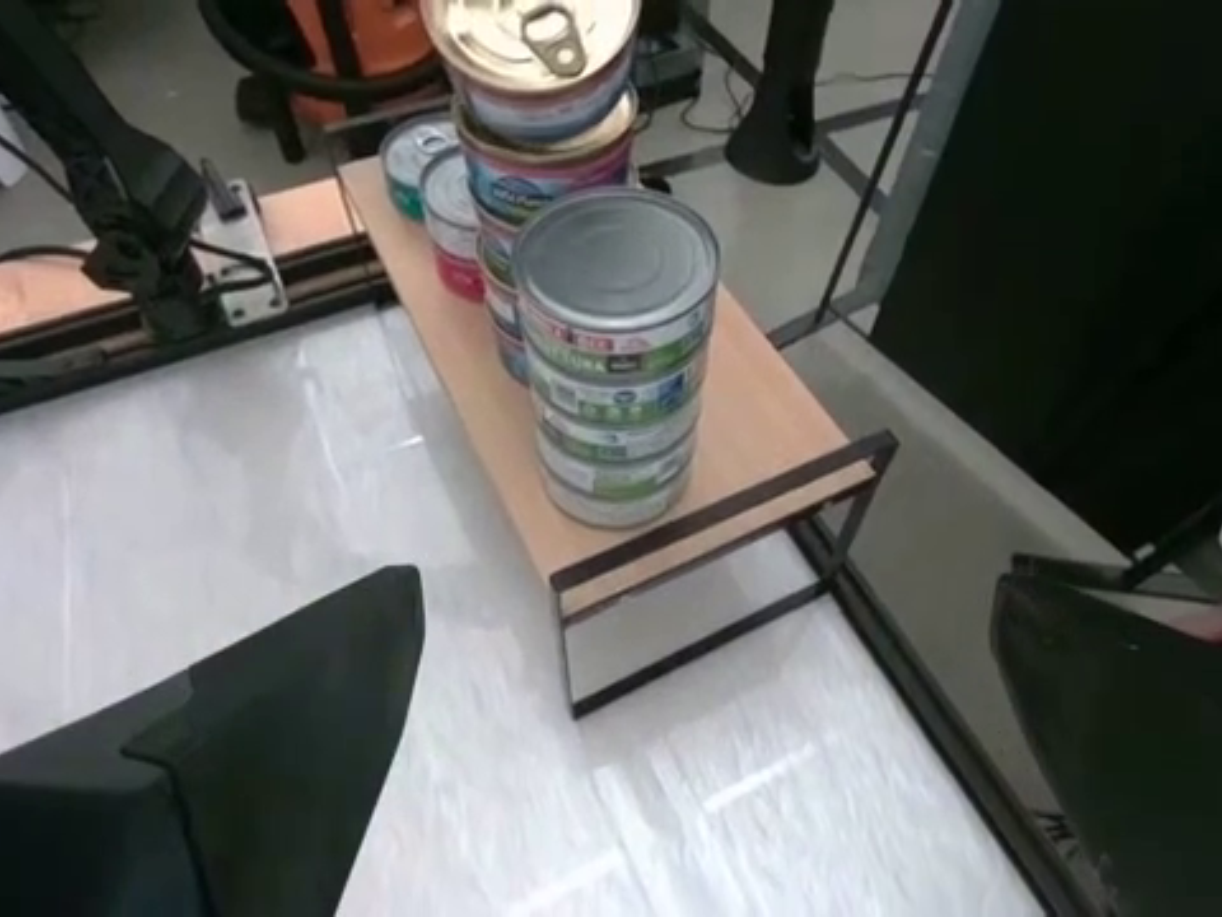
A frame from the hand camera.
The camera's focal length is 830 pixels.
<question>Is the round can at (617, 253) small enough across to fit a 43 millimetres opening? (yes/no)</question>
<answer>No.</answer>
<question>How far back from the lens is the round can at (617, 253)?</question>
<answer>Approximately 33.7 centimetres.</answer>
